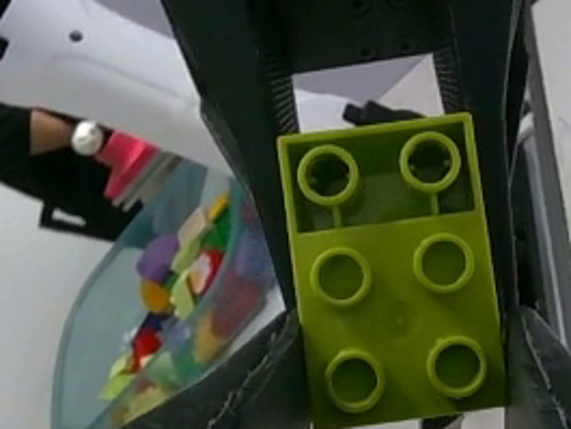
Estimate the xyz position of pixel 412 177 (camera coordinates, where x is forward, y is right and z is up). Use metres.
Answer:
(0.133, 0.020, 0.006)

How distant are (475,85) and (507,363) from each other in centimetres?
5.0

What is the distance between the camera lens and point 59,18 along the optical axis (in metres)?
0.464

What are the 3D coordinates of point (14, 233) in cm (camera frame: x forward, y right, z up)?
(210.1, -61.7, -4.6)

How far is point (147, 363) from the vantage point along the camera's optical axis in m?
0.936

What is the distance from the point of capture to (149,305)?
3.318ft

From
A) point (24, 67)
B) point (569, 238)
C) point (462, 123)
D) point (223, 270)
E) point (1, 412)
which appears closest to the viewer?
point (462, 123)

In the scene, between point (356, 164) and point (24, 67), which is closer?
point (356, 164)

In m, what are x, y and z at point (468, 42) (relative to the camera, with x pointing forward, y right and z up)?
(0.145, 0.032, 0.030)

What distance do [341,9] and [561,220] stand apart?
1.279 ft

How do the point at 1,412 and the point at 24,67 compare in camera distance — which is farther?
the point at 1,412

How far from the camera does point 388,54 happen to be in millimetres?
199

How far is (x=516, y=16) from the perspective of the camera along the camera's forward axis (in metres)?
0.150

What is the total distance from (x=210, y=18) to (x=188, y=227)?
2.889 ft

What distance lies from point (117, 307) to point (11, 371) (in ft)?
1.972

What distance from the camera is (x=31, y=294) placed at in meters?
1.730

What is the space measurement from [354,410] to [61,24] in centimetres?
37.7

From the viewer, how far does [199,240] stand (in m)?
0.957

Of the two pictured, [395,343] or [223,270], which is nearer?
[395,343]

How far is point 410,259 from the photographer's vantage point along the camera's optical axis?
0.432 ft

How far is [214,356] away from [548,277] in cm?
46.3

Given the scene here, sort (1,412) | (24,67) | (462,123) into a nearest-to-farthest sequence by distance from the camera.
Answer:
(462,123) < (24,67) < (1,412)

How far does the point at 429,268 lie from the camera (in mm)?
132
